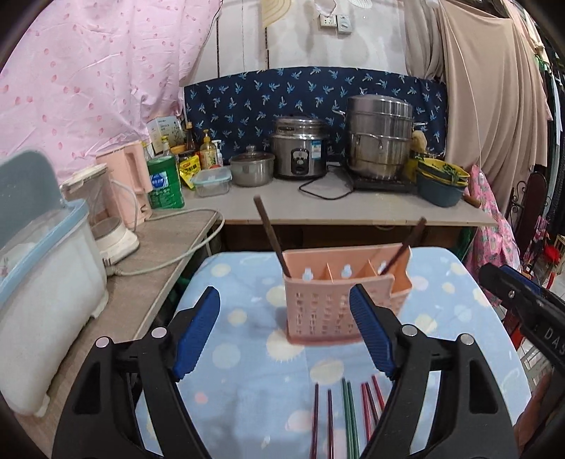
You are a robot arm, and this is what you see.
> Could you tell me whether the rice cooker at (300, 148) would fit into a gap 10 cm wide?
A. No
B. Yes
A.
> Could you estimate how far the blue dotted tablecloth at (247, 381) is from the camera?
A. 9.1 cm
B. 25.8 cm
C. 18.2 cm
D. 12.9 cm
B.
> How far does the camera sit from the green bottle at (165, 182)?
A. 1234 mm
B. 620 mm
B.
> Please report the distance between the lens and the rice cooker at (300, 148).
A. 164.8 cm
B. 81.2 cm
B.
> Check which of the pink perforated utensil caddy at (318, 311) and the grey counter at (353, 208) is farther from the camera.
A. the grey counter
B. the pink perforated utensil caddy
A.
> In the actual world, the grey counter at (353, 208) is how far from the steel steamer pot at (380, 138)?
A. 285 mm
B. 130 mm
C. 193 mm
A.
